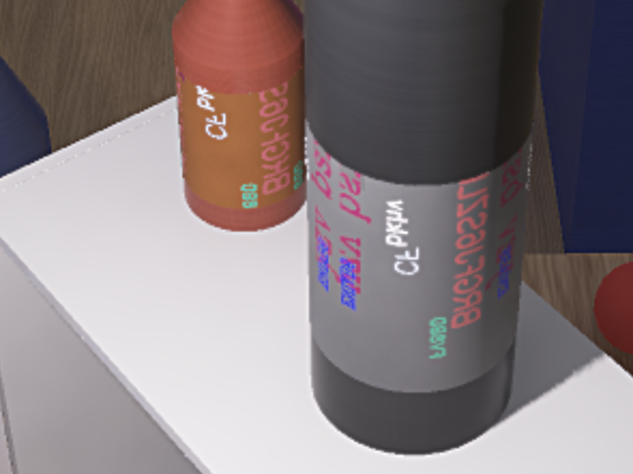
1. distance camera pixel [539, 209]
247.8 cm.
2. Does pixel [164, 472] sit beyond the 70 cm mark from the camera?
Yes
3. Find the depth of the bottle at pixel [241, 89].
89.0 cm or so.
